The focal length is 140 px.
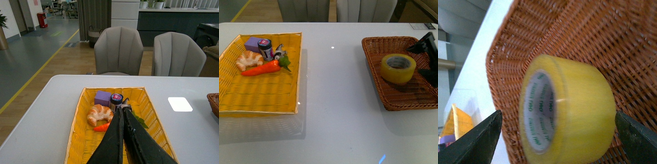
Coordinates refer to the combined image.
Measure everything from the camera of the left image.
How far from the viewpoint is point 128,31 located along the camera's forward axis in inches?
42.44

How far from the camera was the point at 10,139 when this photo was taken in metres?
0.465

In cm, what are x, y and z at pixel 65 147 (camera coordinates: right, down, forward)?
(-14.0, 20.4, 43.7)

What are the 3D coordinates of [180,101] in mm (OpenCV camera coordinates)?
(341, 82, 648)

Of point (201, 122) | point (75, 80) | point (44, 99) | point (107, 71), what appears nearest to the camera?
point (201, 122)

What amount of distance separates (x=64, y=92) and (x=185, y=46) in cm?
93.3

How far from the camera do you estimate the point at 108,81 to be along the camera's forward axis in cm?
79.6

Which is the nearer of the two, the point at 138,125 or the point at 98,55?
the point at 138,125

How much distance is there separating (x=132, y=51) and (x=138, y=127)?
42.66 inches

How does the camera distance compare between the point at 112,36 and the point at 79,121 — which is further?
the point at 112,36

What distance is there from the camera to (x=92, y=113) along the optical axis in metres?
0.490

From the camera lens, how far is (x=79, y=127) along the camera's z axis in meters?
0.448

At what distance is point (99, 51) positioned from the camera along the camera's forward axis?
1123 mm

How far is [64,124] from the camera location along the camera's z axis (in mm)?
519

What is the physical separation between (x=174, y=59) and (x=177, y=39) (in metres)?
0.154

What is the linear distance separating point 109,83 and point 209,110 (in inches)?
19.26

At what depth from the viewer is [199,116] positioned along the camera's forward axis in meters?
0.562
